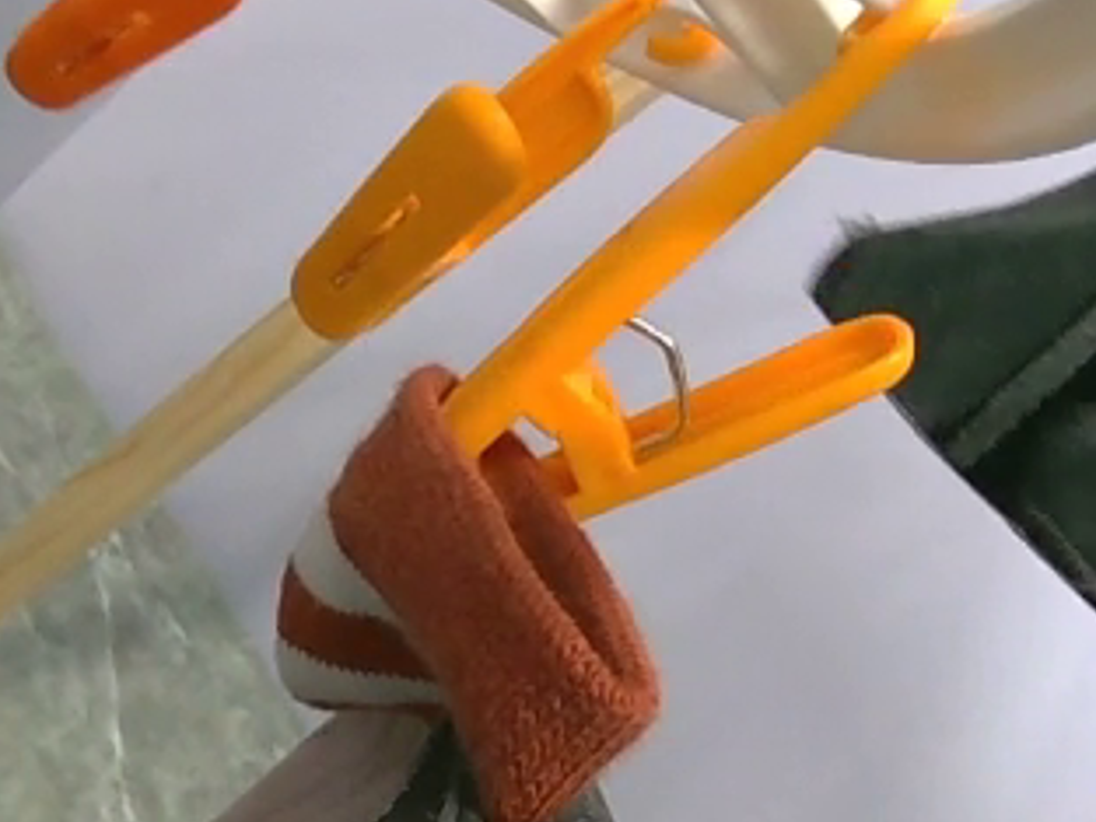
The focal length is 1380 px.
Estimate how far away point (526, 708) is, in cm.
11.2
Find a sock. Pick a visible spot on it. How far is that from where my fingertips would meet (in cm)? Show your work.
Where the fingertips would meet: pixel (518, 742), depth ≈ 14.9 cm
Sock: pixel (449, 589), depth ≈ 11.9 cm
Ahead = object depth - fingertip depth = 11.9 - 14.9 = -3.0 cm
Right of the fingertips ≈ -0.5 cm
Down from the fingertips ≈ -1.7 cm
Straight-line distance = √(ahead² + right² + down²) = √((-3.0)² + (-0.5)² + (-1.7)²) = 3.5 cm
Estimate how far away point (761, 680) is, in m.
0.81
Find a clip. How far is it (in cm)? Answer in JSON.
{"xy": [544, 379], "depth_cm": 13.4}
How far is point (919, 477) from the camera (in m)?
0.76
